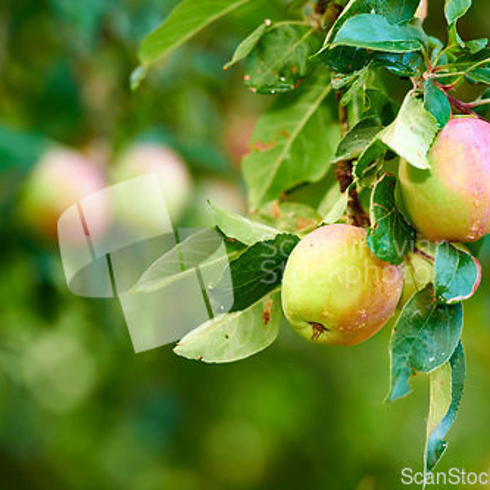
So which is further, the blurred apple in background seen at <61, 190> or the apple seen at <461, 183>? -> Looking at the blurred apple in background seen at <61, 190> and the apple seen at <461, 183>, the one further back is the blurred apple in background.
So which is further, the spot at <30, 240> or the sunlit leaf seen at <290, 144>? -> Looking at the spot at <30, 240> and the sunlit leaf seen at <290, 144>, the one further back is the spot at <30, 240>.
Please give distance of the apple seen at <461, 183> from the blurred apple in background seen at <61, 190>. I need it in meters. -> Measured in 3D, the distance from the apple seen at <461, 183> to the blurred apple in background seen at <61, 190> is 0.589 meters.
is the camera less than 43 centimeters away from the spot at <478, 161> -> No
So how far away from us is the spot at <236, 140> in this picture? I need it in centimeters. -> The spot at <236, 140> sits 145.5 centimeters from the camera.
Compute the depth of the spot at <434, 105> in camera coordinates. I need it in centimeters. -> Along the camera's viewing axis, the spot at <434, 105> is 54.5 centimeters out.
